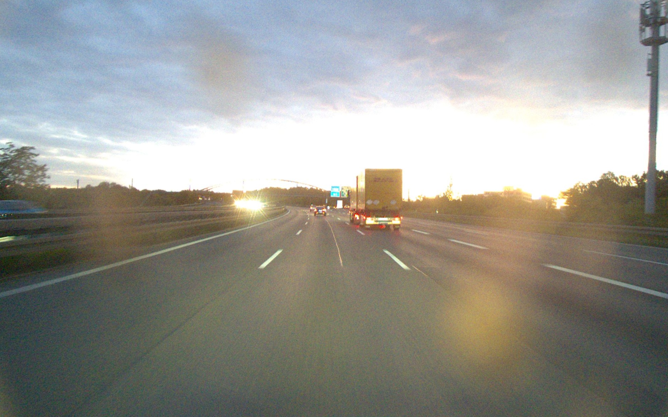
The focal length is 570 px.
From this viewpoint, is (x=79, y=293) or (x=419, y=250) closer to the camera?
(x=79, y=293)

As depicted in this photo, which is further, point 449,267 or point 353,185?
point 353,185

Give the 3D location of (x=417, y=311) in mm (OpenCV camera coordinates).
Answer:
(1232, 1450, 8424)

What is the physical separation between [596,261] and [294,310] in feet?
34.6

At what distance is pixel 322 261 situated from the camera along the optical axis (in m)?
16.2

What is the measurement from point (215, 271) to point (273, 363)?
836cm

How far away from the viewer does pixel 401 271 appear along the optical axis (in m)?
13.6

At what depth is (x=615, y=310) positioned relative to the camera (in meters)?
8.36

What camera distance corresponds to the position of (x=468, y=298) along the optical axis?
9.59 meters

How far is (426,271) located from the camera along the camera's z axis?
13.6m

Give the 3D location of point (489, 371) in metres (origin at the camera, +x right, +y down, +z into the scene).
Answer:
(1.46, 1.46, 5.34)

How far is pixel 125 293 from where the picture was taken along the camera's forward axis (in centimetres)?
1022

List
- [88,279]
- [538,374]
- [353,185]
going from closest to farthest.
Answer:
1. [538,374]
2. [88,279]
3. [353,185]

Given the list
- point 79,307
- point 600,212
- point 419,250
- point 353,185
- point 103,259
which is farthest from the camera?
point 353,185

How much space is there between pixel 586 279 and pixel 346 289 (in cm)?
517

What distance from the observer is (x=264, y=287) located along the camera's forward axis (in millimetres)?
10911

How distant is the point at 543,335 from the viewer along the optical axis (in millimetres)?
6732

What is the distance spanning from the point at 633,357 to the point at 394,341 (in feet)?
8.09

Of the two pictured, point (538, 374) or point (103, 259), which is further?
point (103, 259)

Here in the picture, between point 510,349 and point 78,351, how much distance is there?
181 inches

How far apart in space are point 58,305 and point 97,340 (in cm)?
275

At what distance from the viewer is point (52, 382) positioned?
5033 mm

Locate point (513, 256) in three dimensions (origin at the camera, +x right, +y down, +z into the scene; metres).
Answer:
(5.45, 1.39, 17.34)
